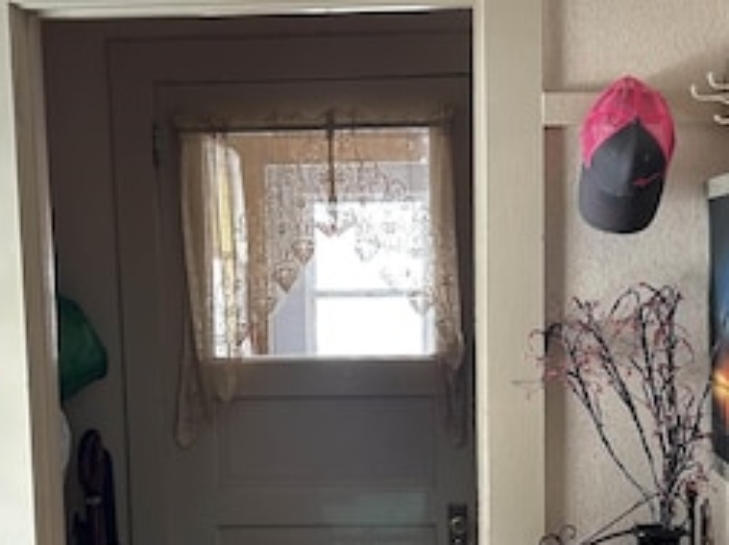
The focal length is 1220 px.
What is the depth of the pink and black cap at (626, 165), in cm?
210.2
